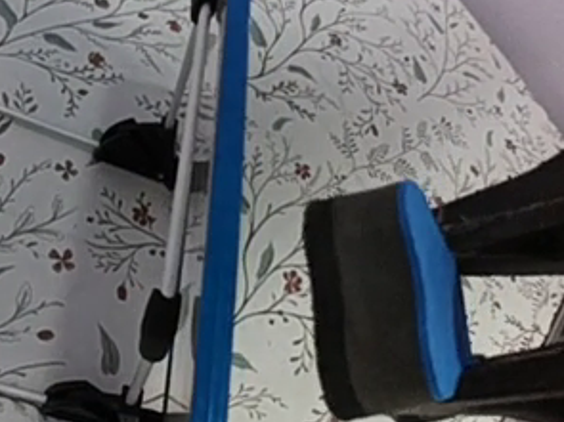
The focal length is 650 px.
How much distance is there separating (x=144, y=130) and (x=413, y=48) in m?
0.36

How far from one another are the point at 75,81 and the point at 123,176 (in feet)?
0.23

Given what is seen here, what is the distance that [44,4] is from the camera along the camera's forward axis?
15.30 inches

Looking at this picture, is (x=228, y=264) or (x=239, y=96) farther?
(x=239, y=96)

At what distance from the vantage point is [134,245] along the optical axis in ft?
1.15

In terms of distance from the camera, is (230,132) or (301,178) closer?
(230,132)

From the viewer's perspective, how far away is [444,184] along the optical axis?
551 millimetres

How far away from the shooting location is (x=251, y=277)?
0.39 metres

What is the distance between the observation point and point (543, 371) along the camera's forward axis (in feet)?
0.36

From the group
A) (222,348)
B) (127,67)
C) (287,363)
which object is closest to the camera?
(222,348)

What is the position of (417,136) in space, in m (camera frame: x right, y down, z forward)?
(0.119, -0.064, 0.561)

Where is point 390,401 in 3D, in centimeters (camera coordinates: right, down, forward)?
(1.7, 3.0, 9.8)

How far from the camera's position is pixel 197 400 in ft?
0.31

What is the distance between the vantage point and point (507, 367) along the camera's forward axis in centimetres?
11.2

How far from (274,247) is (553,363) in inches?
11.88

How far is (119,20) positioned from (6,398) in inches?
10.39

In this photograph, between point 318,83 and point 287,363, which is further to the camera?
point 318,83

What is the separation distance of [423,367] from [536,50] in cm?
78.4

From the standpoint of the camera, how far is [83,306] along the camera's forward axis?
315mm

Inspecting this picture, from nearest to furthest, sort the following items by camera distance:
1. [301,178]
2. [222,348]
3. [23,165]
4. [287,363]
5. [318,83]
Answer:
[222,348], [23,165], [287,363], [301,178], [318,83]

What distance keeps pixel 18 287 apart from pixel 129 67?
172 mm

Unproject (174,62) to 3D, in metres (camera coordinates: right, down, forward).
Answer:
(-0.072, -0.102, 0.432)

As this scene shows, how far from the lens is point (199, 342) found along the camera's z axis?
0.332ft
